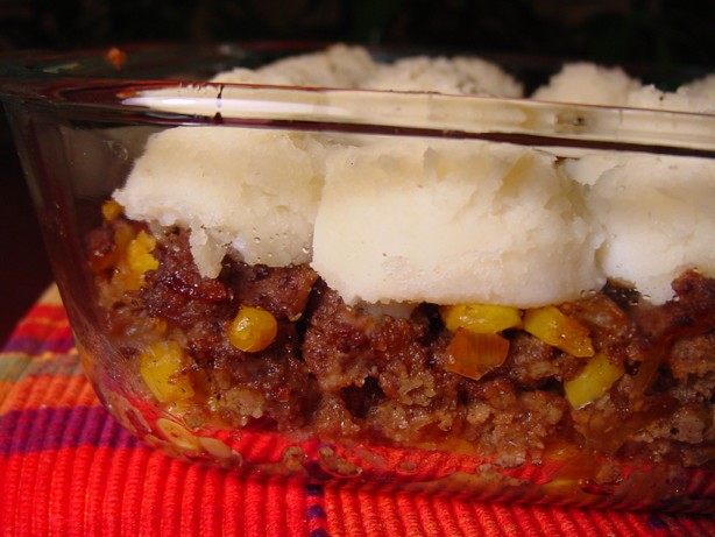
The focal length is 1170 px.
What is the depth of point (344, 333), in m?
0.17
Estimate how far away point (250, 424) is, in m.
0.18
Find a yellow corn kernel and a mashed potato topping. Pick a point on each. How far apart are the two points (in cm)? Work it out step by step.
Yellow corn kernel: pixel (481, 318), depth ≈ 16.3 cm
Mashed potato topping: pixel (453, 226), depth ≈ 16.0 cm
Gap across the image ≈ 1.3 cm
Depth gap = 16.3 − 16.0 = 0.3 cm
Total distance = √(gap across the image² + depth gap²) = √(1.3² + 0.3²) = 1.3 cm
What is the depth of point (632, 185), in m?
0.16
